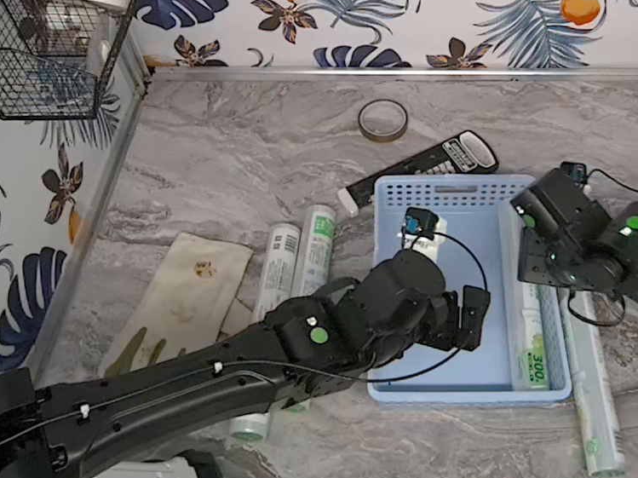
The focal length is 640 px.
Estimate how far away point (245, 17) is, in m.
1.194
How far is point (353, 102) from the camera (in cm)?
119.1
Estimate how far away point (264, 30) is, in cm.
121.8
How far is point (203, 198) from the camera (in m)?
1.059
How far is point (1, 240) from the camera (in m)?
0.862
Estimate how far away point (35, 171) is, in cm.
96.5
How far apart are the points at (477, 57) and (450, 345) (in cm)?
70.7
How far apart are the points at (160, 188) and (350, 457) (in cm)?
54.3
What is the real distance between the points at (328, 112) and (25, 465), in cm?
82.1
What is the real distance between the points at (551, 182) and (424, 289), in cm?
16.9
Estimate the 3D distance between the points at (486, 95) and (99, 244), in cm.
71.6
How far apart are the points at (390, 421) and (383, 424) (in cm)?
1.0
